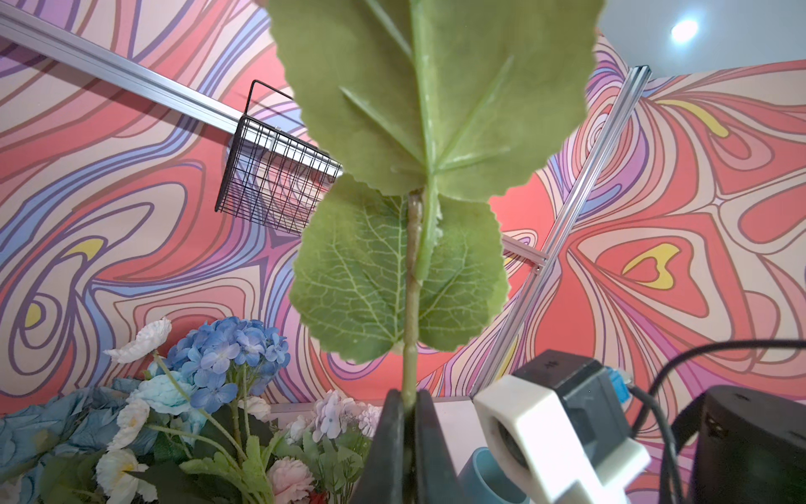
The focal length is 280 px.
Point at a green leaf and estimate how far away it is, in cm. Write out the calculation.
Pixel: (440, 91)
Edge pixels: (296, 100), (585, 100)
Apparent size = 585 - 296 = 289 px
Actual size ≈ 6.6 cm
Depth = focal length * actual size / apparent size = 280 * 6.6 / 289 = 6.4 cm
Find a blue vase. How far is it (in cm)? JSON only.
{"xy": [485, 484], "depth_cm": 31.8}
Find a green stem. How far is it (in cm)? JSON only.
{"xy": [158, 359], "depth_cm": 33.3}
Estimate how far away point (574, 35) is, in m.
0.056
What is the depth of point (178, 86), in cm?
35.8
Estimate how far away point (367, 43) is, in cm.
6.1
